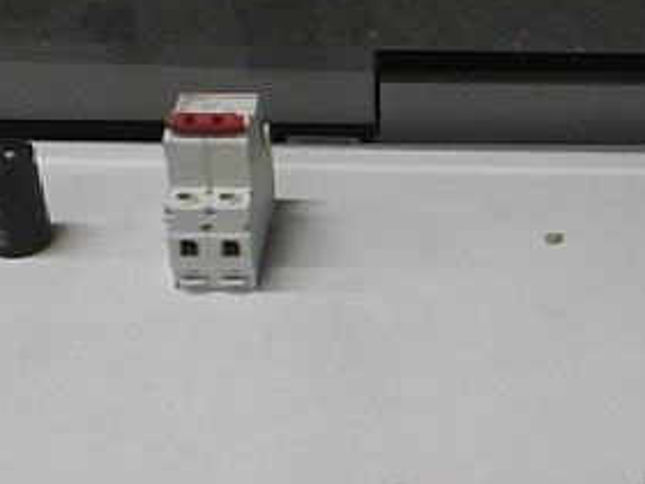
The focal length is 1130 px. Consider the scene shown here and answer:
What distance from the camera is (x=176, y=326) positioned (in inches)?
18.34

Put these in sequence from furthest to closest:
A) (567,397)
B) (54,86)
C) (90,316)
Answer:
(54,86) → (90,316) → (567,397)

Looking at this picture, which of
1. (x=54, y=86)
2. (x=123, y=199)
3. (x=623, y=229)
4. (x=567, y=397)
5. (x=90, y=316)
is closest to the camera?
(x=567, y=397)

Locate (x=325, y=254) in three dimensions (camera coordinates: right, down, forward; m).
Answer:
(0.002, 0.006, 0.507)

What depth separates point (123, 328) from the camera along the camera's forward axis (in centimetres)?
46.6

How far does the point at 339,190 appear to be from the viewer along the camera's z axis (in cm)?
55.6

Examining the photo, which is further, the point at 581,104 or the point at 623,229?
the point at 581,104

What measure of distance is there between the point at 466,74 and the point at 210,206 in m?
0.180

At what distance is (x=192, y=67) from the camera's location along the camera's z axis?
1.900 feet

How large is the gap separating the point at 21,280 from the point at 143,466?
137 millimetres

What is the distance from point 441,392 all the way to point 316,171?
181 millimetres

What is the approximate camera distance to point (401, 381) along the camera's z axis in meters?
0.430

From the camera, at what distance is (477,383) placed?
427mm

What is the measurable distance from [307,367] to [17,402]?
10.9cm

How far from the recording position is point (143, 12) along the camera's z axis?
554 mm

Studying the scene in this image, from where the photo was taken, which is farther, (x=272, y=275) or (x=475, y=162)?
(x=475, y=162)

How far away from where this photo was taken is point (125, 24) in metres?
0.558

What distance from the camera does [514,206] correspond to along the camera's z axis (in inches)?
21.19

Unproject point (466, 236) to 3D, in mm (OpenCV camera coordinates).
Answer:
(66, -3, 516)

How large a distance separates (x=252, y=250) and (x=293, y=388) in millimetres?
73

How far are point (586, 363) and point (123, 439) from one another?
6.97 inches

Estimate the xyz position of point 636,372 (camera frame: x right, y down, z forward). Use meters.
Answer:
(0.121, 0.050, 0.429)

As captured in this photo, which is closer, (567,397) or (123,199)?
(567,397)
